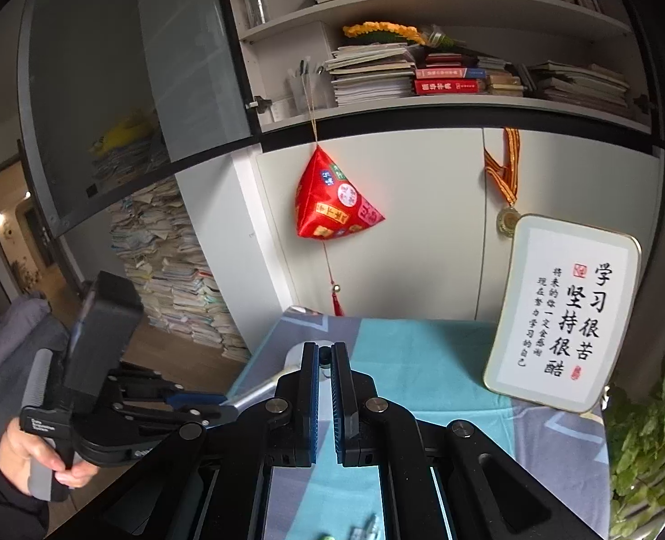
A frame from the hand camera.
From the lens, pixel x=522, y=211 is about 0.48 m away.
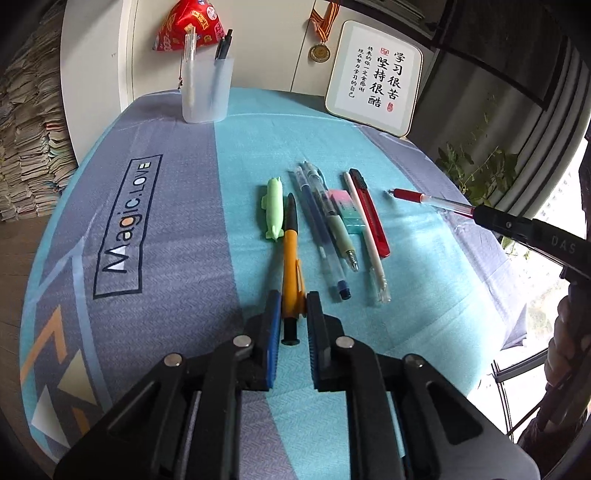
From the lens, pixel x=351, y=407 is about 0.05 m away.
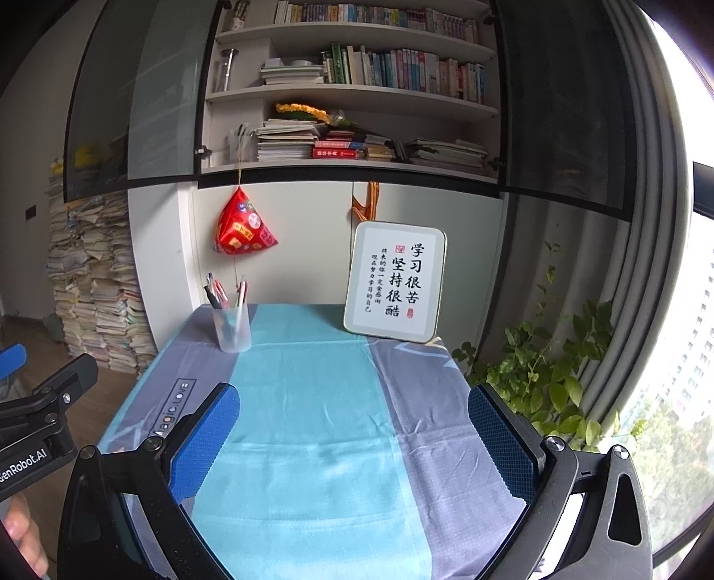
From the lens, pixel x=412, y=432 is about 0.34 m away.
